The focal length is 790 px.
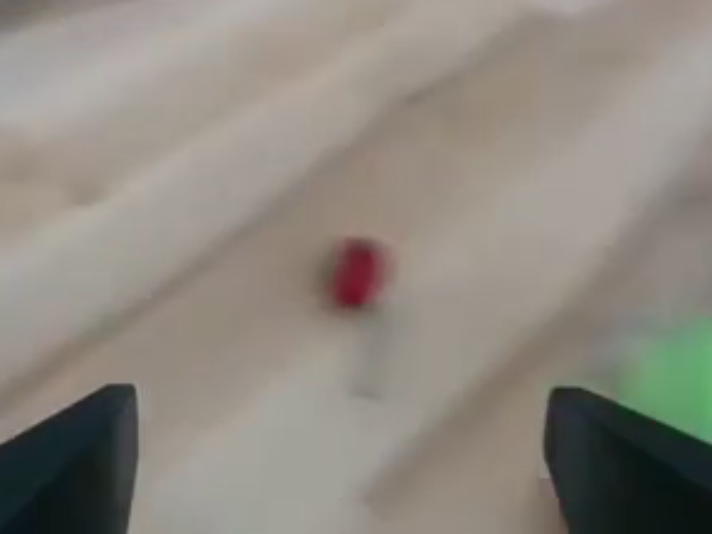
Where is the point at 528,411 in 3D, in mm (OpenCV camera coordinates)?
(61, 52, 288)

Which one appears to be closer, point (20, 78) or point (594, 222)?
point (20, 78)

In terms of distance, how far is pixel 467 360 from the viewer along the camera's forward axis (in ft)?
0.94

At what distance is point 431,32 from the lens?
344 mm

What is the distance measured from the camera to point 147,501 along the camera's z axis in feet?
0.76

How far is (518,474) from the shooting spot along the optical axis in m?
0.28

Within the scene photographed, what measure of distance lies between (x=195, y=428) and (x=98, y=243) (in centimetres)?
7.0

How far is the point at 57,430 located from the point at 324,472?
0.582ft

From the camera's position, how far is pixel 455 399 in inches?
11.03

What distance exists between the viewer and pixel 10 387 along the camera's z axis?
23.0 centimetres

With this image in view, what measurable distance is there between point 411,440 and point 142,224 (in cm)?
11.8

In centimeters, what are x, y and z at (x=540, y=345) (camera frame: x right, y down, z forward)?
(6.8, 3.0, 30.1)

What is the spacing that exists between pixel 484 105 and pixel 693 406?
5.75 inches

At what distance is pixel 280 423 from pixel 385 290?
64 millimetres

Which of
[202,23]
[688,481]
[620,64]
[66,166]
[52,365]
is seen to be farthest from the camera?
[620,64]

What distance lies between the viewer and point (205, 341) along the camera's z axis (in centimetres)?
25.7

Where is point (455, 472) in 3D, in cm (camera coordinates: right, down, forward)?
(3.3, 7.0, 27.0)

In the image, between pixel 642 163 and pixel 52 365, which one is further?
pixel 642 163

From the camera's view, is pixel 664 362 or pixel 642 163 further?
pixel 642 163

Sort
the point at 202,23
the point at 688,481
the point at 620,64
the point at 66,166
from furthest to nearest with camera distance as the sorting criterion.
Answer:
the point at 620,64 → the point at 202,23 → the point at 66,166 → the point at 688,481

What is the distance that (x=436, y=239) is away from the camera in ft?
1.00

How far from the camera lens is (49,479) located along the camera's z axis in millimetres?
72

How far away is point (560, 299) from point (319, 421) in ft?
0.36
